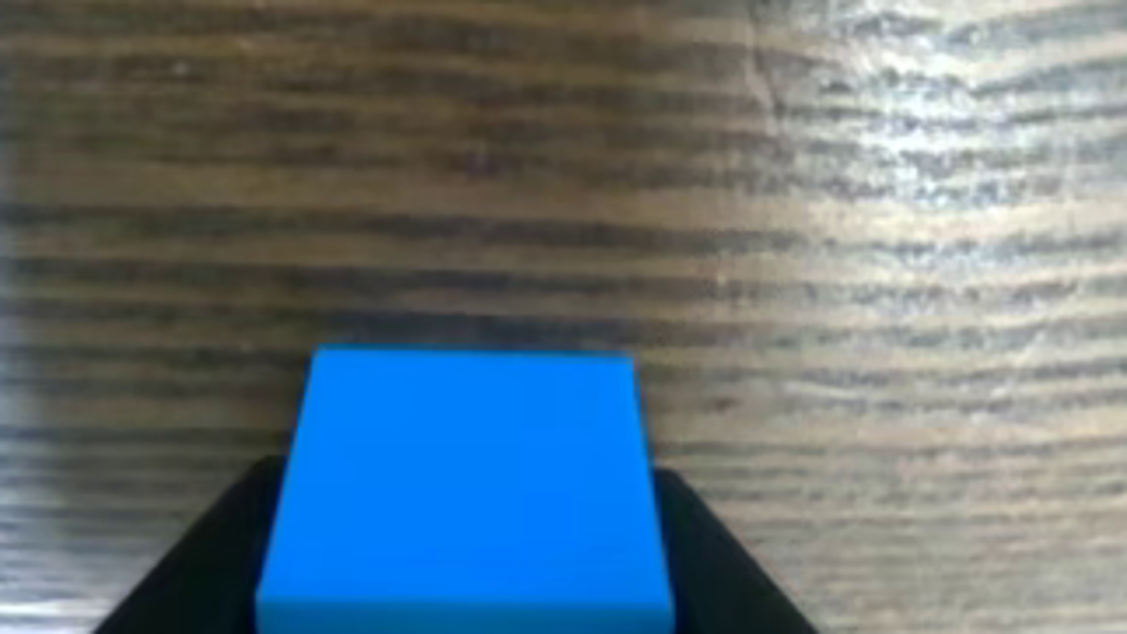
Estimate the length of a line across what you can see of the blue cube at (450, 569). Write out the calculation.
Physical size ≈ 2.5 cm
Edges: (267, 569), (663, 569)
Apparent size = 663 - 267 = 396 px
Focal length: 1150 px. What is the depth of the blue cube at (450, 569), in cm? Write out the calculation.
Depth = focal length × physical size / apparent size = 1150 × 2.5 / 396 = 7.3 cm
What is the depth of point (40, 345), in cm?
9.2
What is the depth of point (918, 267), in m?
0.088
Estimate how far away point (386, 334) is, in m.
0.091
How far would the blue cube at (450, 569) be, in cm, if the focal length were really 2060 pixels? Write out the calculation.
Depth = focal length × physical size / apparent size = 2060 × 2.5 / 396 = 13.0 cm
